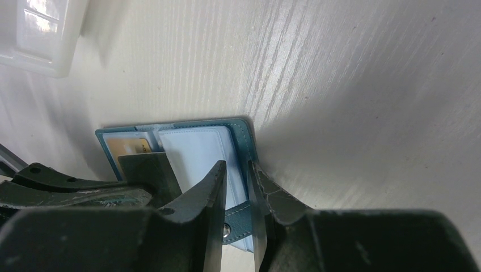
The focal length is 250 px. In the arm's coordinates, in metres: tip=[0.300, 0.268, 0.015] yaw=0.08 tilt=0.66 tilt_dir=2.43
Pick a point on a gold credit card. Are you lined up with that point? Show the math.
Gold credit card: at (122, 147)
Where the gripper would land if it went straight down: (239, 161)
Gap right in the image ≈ -0.115 m
Gap up in the image ≈ -0.019 m (measured parallel to the ground, though from here the point appears above the landing spot)
Image right, in the arm's axes = (cos(yaw), sin(yaw)) = (cos(0.08), sin(0.08)) = (0.997, 0.080)
Image up, in the arm's axes = (-sin(yaw), cos(yaw)) = (-0.080, 0.997)
Move = gap right × image right + gap up × image up = -0.115 × (0.997, 0.080) + (-0.019) × (-0.080, 0.997) = (-0.113, -0.028) m
Target = tip + move = (0.300, 0.268) + (-0.113, -0.028) = (0.187, 0.240) m
Distance to move = √((-0.113)² + (-0.028)²) = 0.116 m
Lined up (within 0.02 m)? 0.116 ≥ 0.02, so no
